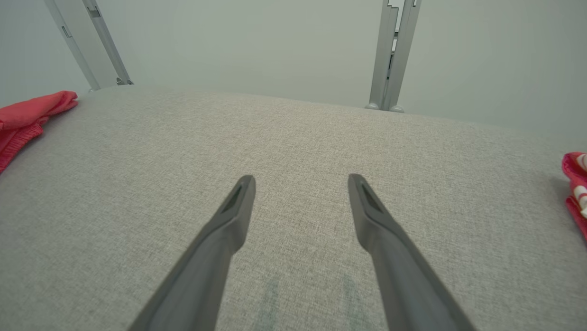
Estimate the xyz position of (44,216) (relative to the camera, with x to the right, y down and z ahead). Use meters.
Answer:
(-0.228, 0.047, 0.202)

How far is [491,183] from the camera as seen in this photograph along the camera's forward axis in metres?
0.202

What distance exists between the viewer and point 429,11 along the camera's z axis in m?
0.463

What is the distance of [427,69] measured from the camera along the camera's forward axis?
528 mm

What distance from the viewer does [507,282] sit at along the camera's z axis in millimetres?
137

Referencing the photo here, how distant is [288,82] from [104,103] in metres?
0.442

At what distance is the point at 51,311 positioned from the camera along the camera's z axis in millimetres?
141

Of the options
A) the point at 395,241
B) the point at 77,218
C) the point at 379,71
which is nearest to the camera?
the point at 395,241

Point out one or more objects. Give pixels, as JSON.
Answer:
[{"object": "garment", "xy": [17, 120]}]

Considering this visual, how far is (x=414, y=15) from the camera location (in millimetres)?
476

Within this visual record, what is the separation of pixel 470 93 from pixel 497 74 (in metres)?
0.059

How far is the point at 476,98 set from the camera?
20.49 inches

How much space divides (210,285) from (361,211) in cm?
5.4

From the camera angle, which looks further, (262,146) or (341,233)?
(262,146)

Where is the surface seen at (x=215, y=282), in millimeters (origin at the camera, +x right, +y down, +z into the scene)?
(-22, 33, 65)

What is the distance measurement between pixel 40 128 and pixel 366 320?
0.469 metres

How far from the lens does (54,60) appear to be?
28.11 inches

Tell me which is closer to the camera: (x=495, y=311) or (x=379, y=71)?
(x=495, y=311)
